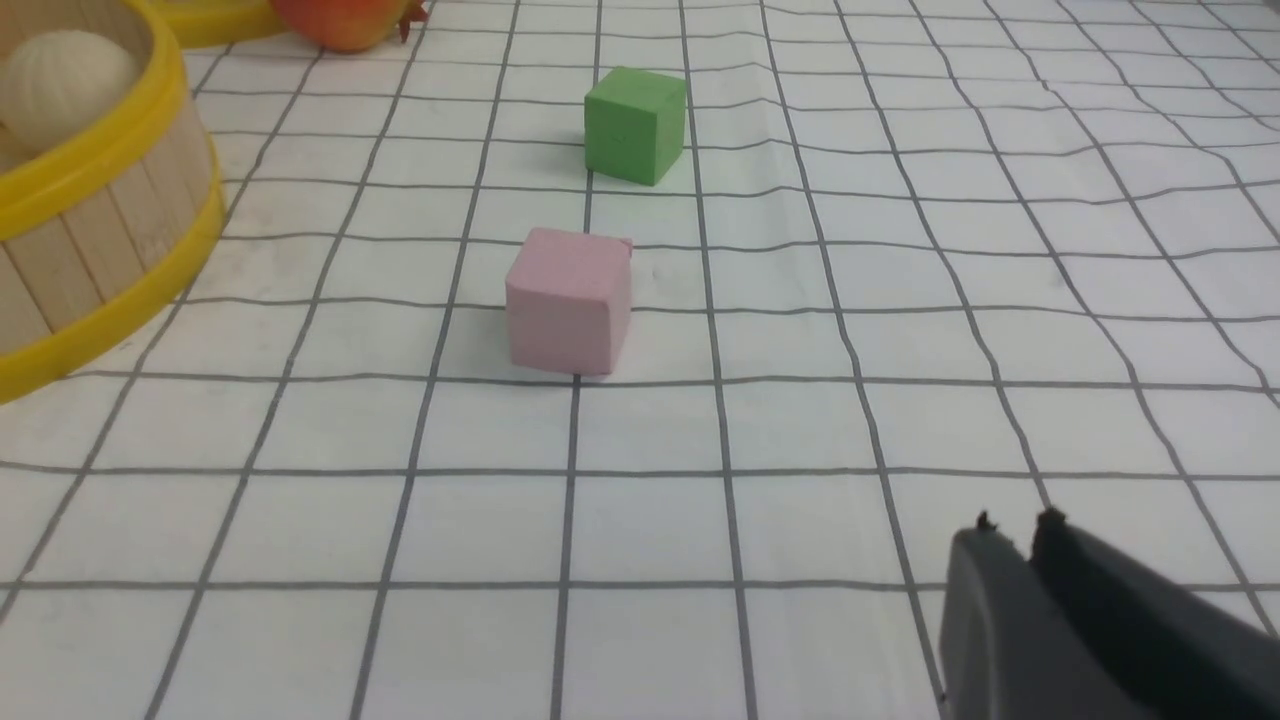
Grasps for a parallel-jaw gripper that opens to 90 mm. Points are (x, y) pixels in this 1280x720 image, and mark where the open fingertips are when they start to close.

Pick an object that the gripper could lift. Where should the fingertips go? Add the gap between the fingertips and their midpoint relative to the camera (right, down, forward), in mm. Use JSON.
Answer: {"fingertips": [[579, 125], [698, 157]], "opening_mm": 59, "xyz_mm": [-10, -106, 407]}

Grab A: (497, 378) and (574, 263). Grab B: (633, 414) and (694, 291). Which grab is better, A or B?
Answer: A

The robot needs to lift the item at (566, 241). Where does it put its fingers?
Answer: [[488, 314], [658, 331]]

